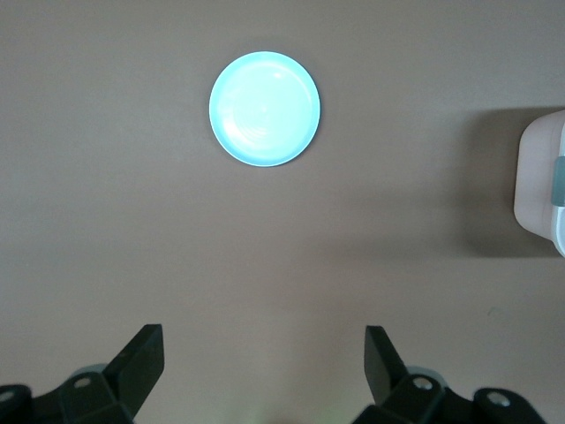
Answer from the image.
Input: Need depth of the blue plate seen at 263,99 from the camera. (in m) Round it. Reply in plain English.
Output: In this image, the depth of the blue plate seen at 263,99 is roughly 0.57 metres.
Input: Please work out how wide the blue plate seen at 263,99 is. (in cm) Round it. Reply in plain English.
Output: For the blue plate seen at 263,99, the width is 18 centimetres.
